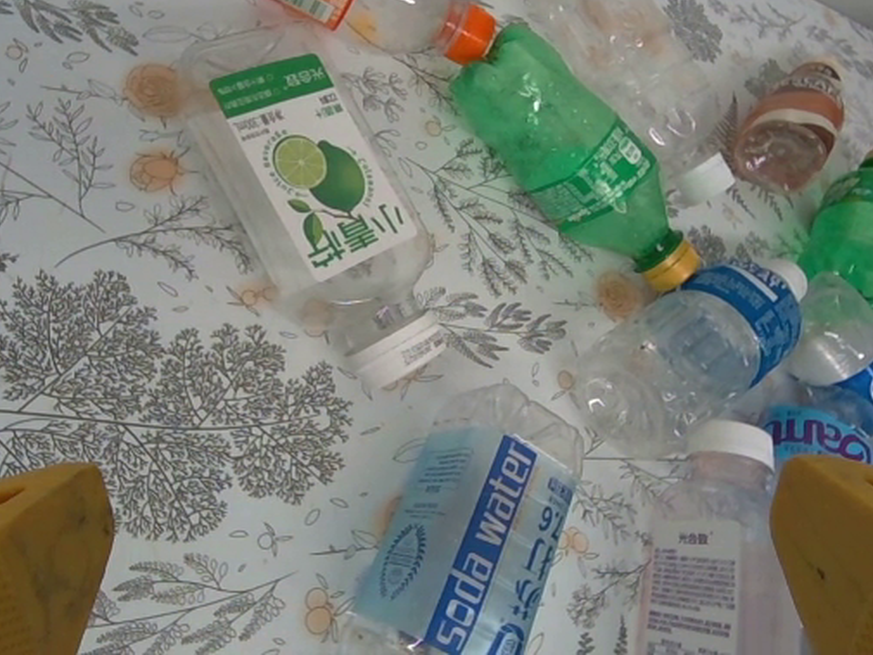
[request] To withdraw sideways from the green bottle at column 562, row 146, should the gripper move to the left or to the right?
[reply] left
[request] As seen in the picture, which way should the gripper move horizontally to close the gap between itself and the lime-label bottle at column 313, row 182?
[reply] left
